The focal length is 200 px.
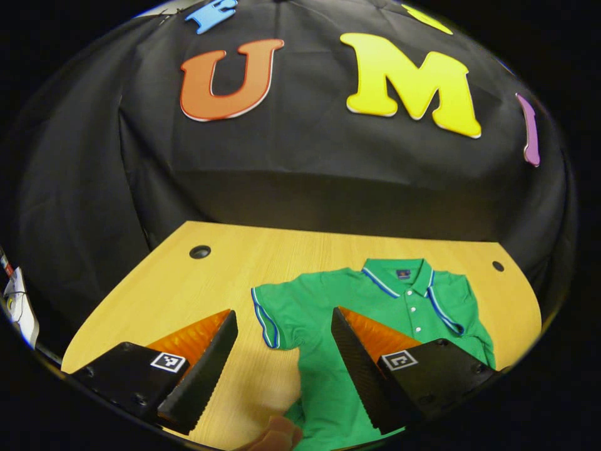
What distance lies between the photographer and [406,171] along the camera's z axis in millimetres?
382

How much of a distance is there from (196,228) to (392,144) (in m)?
0.54

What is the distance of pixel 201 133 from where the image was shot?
1.308 ft

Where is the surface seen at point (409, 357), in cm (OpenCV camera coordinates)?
(5.1, 6.7, 6.1)

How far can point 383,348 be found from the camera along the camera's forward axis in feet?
0.27

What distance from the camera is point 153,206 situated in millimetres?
525

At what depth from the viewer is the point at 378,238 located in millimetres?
486

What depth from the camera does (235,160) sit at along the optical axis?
426 mm

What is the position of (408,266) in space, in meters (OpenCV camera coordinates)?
(0.231, 0.096, 0.373)

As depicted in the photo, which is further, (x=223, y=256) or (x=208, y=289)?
(x=223, y=256)

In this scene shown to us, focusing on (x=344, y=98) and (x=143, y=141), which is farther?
(x=143, y=141)

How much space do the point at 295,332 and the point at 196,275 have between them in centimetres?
23.0

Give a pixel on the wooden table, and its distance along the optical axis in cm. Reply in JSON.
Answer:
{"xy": [171, 294], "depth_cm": 28.9}

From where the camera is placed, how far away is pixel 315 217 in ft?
1.58

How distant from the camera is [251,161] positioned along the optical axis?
424 mm

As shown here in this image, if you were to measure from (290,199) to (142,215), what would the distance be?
0.53m

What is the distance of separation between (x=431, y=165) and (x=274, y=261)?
0.42 metres

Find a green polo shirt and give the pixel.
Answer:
(328, 313)

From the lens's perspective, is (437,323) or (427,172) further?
(427,172)
